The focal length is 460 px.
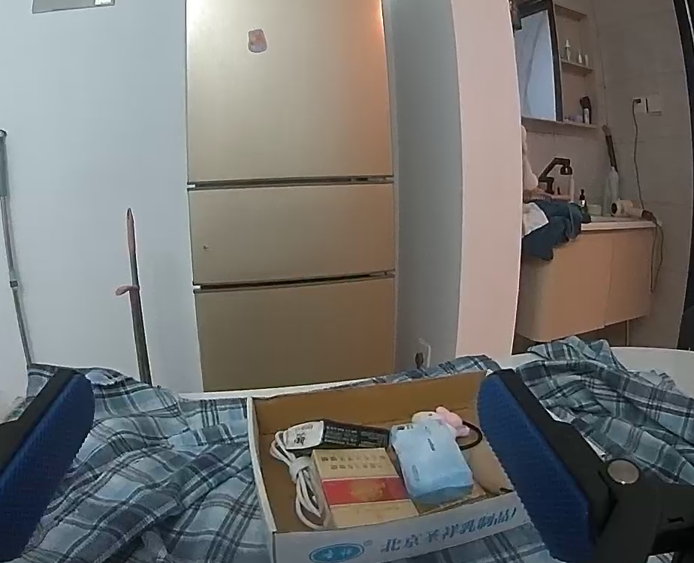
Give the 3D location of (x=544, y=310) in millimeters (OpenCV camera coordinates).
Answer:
(700, 112, 1525)

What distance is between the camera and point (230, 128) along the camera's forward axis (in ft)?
3.391

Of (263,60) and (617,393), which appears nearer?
(617,393)

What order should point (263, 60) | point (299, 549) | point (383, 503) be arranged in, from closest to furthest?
1. point (299, 549)
2. point (383, 503)
3. point (263, 60)

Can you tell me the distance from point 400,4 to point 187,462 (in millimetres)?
1714

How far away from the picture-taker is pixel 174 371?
161.2 cm

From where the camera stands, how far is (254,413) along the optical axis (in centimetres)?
38.3

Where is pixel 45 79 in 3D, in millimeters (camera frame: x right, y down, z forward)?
(-1051, -700, 1256)

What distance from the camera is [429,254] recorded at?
1577 millimetres

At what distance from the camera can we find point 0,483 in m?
0.060

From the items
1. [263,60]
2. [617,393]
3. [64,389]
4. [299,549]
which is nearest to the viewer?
[64,389]

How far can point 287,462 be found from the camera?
343 mm

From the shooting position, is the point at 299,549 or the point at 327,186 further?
the point at 327,186

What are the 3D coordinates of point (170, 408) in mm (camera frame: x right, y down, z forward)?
(-179, 135, 441)

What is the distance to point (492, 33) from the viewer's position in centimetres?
127.8

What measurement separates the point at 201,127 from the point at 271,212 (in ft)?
0.880

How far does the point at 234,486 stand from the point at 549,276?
1410 mm

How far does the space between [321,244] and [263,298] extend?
7.80 inches

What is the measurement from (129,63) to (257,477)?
1.547m

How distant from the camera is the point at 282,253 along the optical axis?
1133mm

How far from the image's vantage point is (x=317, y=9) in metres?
1.033

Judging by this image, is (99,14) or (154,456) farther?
(99,14)

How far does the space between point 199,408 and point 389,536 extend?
0.259 metres
